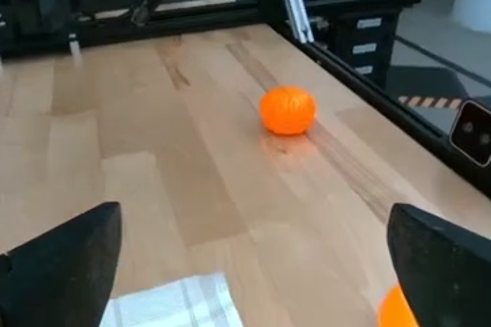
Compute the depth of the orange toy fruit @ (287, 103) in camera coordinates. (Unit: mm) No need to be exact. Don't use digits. four hundred two millimetres
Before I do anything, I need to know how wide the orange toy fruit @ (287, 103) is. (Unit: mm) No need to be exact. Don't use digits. fifty-one millimetres
